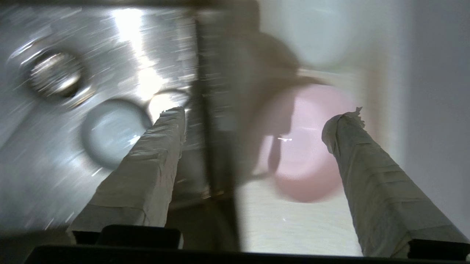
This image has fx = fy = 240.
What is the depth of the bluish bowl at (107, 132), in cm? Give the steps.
True span ~ 12.3 cm
Opposite edges: (89, 155), (132, 103)
Span in pixels = sqrt((132 - 89)**2 + (155 - 103)**2) = 67 px
Depth = focal length * true span / span in pixels = 240 * 12.3 / 67 = 44.1 cm
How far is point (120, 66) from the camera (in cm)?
41.8
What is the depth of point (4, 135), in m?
0.393
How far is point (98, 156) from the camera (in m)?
0.427
